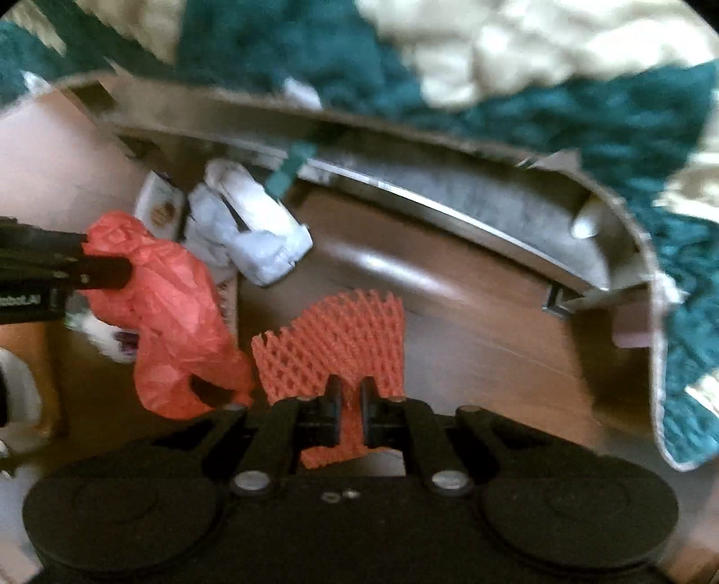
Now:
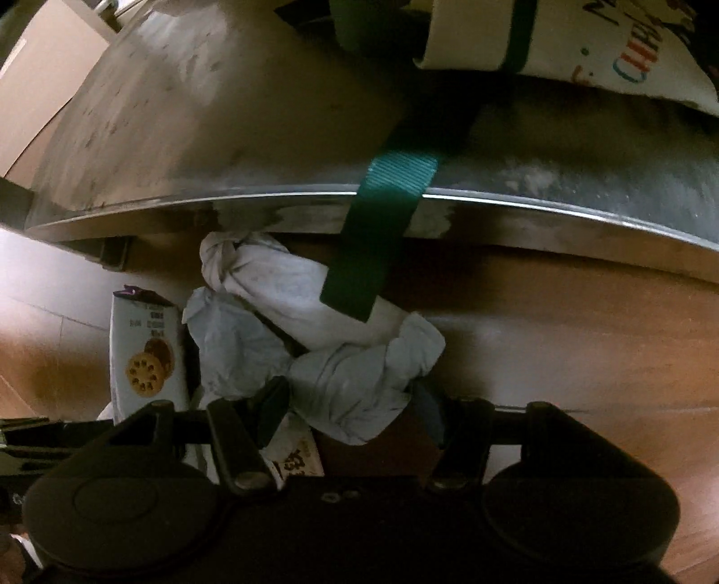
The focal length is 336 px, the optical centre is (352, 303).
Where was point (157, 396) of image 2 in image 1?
[162, 231]
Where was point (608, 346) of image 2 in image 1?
[407, 267]
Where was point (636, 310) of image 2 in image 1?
[433, 255]
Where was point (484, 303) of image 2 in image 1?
[341, 225]
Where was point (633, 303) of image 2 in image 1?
[432, 251]
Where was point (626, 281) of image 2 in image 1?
[431, 238]
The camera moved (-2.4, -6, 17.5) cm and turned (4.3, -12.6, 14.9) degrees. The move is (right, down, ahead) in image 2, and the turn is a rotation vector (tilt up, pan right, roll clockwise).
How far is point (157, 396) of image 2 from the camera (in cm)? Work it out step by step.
Match in image 1: (162, 231)
Lens distortion: too large to triangulate
Depth ~ 16.2 cm
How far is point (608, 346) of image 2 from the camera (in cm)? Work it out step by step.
Match in image 1: (407, 267)
Lens distortion: too large to triangulate
Depth ~ 14.8 cm
